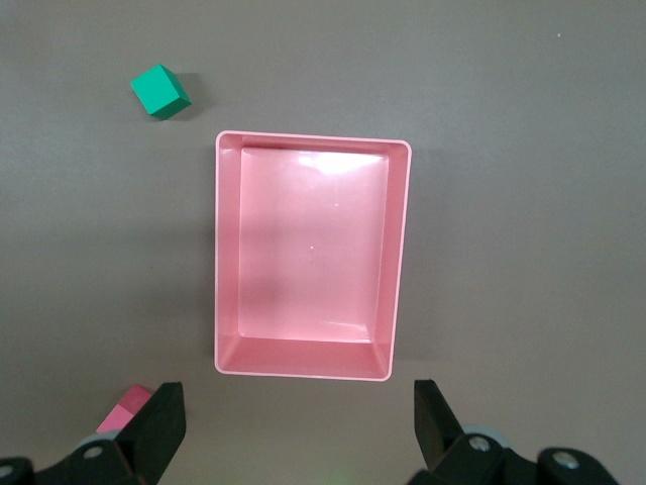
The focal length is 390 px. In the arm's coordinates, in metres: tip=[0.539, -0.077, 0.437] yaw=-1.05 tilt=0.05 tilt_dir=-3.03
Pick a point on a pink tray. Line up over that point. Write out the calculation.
Pink tray: pixel (310, 207)
Where the gripper would land: (321, 235)
Gap right in the picture ≈ -0.017 m
Gap up in the picture ≈ 0.043 m
Picture right, in the arm's axes = (cos(yaw), sin(yaw)) = (cos(-1.05), sin(-1.05)) = (0.498, -0.867)
Picture up, in the arm's axes = (-sin(yaw), cos(yaw)) = (0.867, 0.498)
Move = gap right · picture right + gap up · picture up = -0.017 · (0.498, -0.867) + 0.043 · (0.867, 0.498) = (0.029, 0.036) m
New position = tip + move = (0.539, -0.077) + (0.029, 0.036) = (0.568, -0.041) m
Length of the move = √(0.029² + 0.036²) = 0.046 m
Lined up before the move (within 0.02 m)? 0.046 ≥ 0.02, so no
